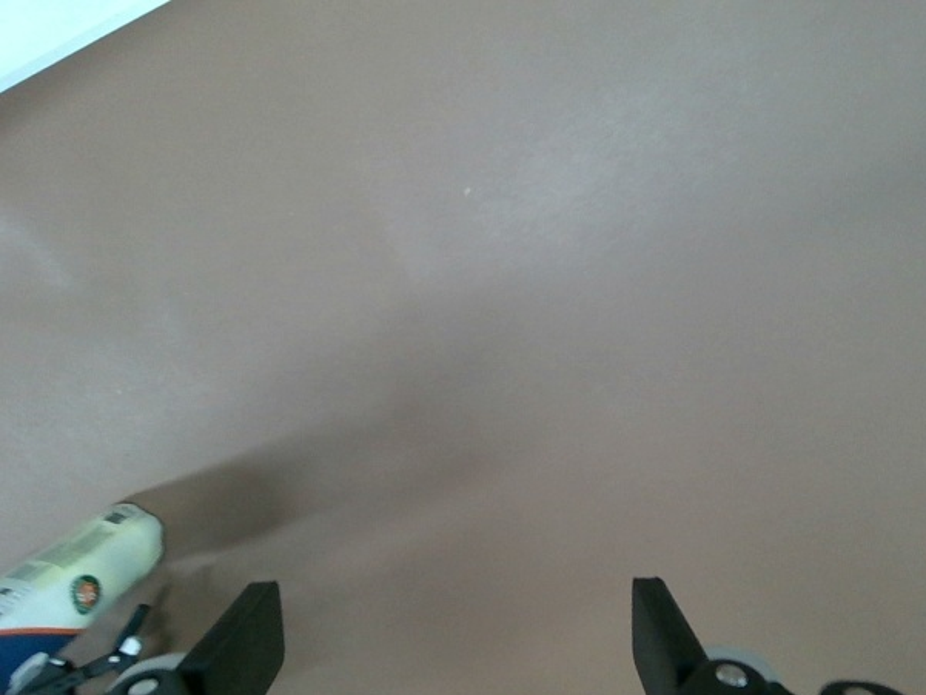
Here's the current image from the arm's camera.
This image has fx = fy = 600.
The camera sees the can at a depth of 0.437 m.
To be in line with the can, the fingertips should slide 0.302 m left.
